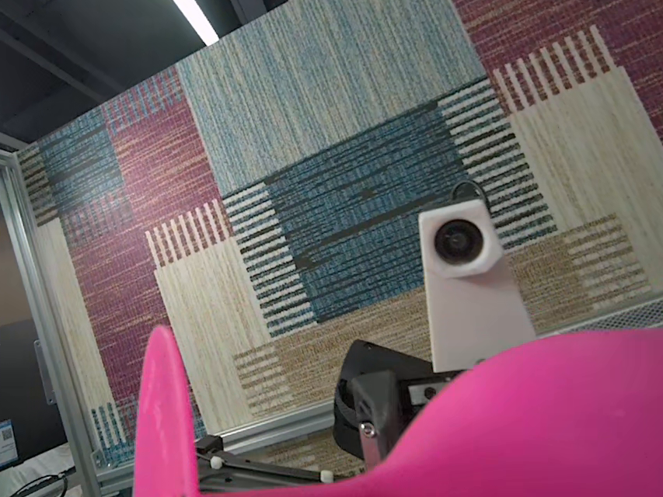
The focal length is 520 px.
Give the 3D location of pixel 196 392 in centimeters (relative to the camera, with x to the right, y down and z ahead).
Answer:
(-21.0, 20.7, 78.7)

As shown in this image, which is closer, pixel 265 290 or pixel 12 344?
pixel 265 290

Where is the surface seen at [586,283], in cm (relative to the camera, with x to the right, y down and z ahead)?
(30.4, 3.9, 77.5)

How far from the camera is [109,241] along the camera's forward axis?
2.602 feet

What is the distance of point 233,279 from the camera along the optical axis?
788 mm

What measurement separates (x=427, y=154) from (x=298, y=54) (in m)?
0.229

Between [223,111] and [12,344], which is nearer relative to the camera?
[223,111]

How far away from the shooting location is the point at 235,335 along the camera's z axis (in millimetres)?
787

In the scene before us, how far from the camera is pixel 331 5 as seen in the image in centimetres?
78.7

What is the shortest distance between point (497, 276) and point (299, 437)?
55.0cm

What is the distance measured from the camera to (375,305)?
0.782 m

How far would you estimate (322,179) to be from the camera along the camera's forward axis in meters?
0.785

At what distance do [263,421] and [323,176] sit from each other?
1.139 feet

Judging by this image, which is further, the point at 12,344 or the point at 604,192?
the point at 12,344

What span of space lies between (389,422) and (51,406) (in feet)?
2.752

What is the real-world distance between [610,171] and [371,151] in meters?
0.289

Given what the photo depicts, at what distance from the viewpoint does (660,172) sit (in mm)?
775

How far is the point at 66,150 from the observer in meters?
0.798

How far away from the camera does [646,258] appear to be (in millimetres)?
774

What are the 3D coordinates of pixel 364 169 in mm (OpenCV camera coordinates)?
(38, -106, 784)

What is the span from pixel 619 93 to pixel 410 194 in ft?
0.894
